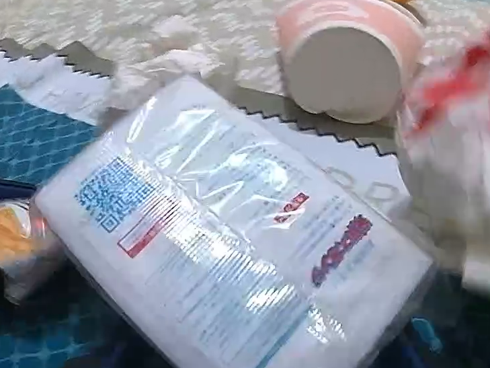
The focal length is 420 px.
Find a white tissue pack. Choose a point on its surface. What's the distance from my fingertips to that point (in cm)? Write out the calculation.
Where the fingertips would meet: at (264, 334), depth ≈ 12.9 cm
White tissue pack: at (271, 286), depth ≈ 8.8 cm
Ahead = object depth - fingertip depth = 8.8 - 12.9 = -4.1 cm
Right of the fingertips ≈ 0.1 cm
Down from the fingertips ≈ -2.2 cm
Total distance = √(ahead² + right² + down²) = √((-4.1)² + 0.1² + (-2.2)²) = 4.7 cm
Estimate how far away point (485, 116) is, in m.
0.091
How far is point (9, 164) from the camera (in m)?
0.195
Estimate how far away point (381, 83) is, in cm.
17.1
